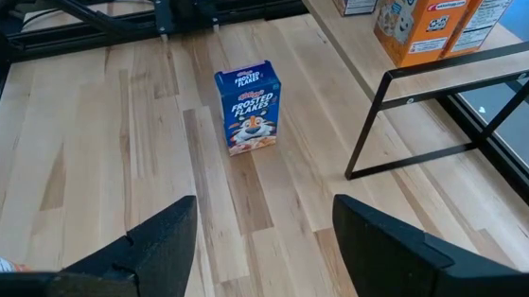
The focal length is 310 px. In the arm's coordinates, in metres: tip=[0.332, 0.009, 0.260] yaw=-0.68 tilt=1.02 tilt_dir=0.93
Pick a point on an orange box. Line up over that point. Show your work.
Orange box: at (421, 8)
Where the gripper would land: below the image
Offset right in the image: about 0.150 m
Offset up in the image: about 0.220 m
Image right, in the arm's axes = (cos(yaw), sin(yaw)) = (cos(-0.68), sin(-0.68)) = (0.778, -0.629)
Image up, in the arm's axes = (-sin(yaw), cos(yaw)) = (0.629, 0.778)
Move = offset right * image right + offset up * image up = 0.150 * (0.778, -0.629) + 0.220 * (0.629, 0.778) = (0.255, 0.077) m
Target = tip + move = (0.332, 0.009) + (0.255, 0.077) = (0.587, 0.086) m
Length of the move = sqrt(0.255^2 + 0.077^2) = 0.266 m
Already lined up (within 0.02 m)? 0.266 >= 0.02, so no
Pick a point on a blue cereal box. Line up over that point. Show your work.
Blue cereal box: at (247, 84)
Where the gripper would land: below the image
Offset right in the image: about -0.012 m
Offset up in the image: about 0.232 m
Image right, in the arm's axes = (cos(yaw), sin(yaw)) = (cos(-0.68), sin(-0.68)) = (0.778, -0.629)
Image up, in the arm's axes = (-sin(yaw), cos(yaw)) = (0.629, 0.778)
Move = offset right * image right + offset up * image up = -0.012 * (0.778, -0.629) + 0.232 * (0.629, 0.778) = (0.137, 0.188) m
Target = tip + move = (0.332, 0.009) + (0.137, 0.188) = (0.469, 0.197) m
Length of the move = sqrt(0.137^2 + 0.188^2) = 0.233 m
Already lined up (within 0.02 m)? 0.233 >= 0.02, so no
